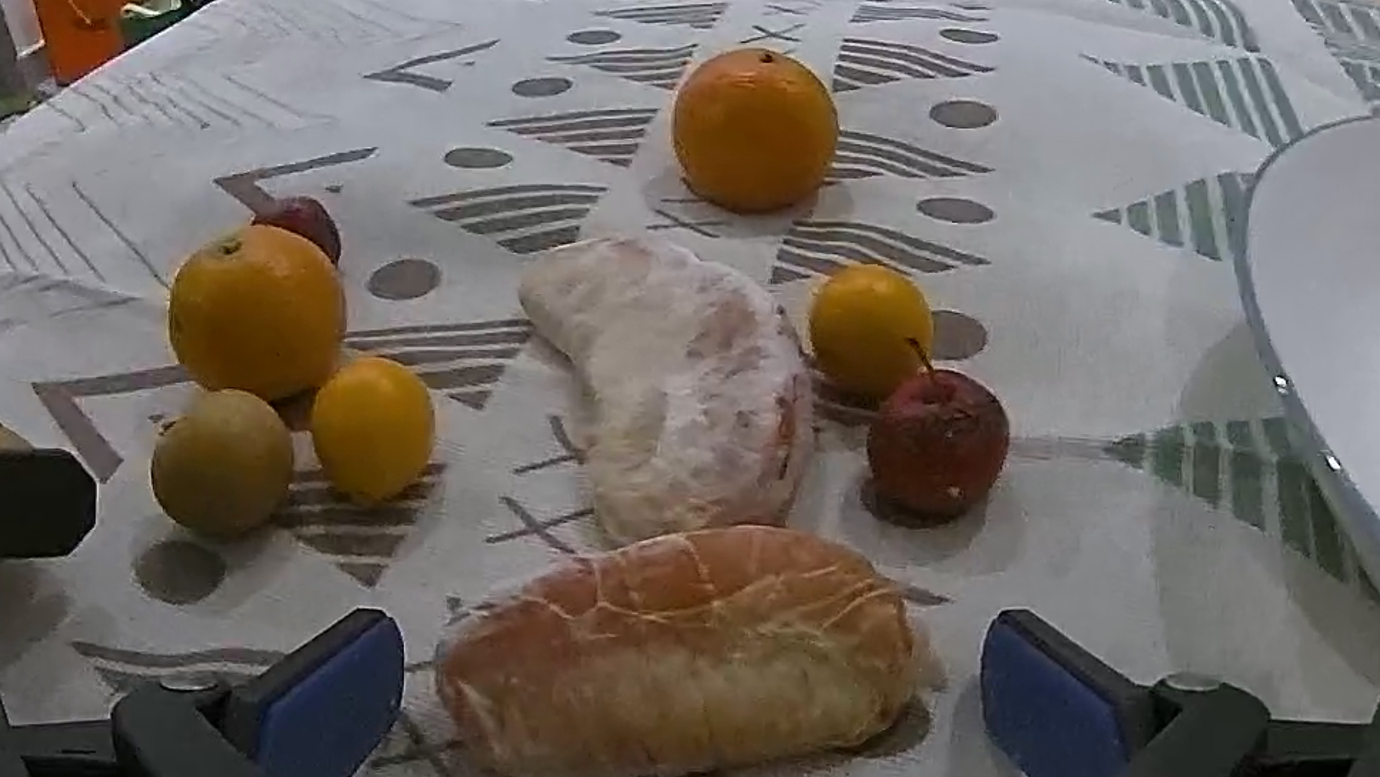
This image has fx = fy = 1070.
To fit around the peeled pomelo segment, the fingers should spread 3.5 cm.
Along the camera's viewing axis, the peeled pomelo segment is 14.8 cm out.
The true length of the peeled pomelo segment, not its pixel size, is 7.1 cm.
